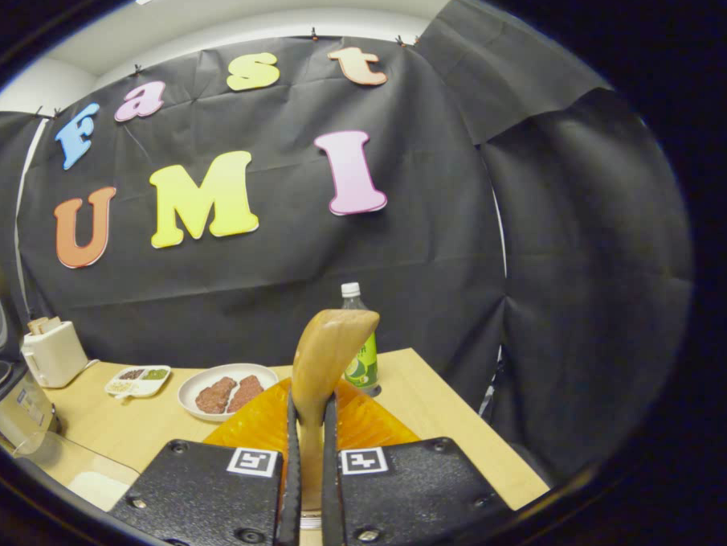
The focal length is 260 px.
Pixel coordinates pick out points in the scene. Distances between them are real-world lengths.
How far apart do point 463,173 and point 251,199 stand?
646mm

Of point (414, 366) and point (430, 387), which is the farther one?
point (414, 366)

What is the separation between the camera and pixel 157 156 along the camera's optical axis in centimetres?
54.1

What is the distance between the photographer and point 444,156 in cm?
70.2

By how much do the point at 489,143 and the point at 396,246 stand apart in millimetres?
500

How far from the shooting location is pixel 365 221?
69.2cm

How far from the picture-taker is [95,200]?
1.509 feet

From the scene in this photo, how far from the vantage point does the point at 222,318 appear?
63.8 centimetres

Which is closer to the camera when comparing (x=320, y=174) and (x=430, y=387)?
(x=430, y=387)

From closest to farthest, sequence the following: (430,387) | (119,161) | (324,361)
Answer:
(324,361)
(430,387)
(119,161)

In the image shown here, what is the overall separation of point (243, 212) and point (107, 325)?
0.615 metres

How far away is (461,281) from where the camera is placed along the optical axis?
72.3 cm

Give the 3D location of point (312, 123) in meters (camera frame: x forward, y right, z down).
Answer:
(0.660, -0.125, -0.524)

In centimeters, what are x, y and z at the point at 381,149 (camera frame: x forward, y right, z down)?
(68.0, 7.4, -40.8)

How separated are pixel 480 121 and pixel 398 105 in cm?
27.6

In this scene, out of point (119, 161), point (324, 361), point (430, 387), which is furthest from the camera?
point (119, 161)

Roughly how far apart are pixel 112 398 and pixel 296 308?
0.555 m

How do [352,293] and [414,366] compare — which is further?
[414,366]

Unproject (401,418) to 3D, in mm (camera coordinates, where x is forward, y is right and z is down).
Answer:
(318, 68, 235)

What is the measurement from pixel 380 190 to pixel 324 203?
163 millimetres

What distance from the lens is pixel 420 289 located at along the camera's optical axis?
718 millimetres

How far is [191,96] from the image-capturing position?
1.738 ft

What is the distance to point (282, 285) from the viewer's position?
674 mm
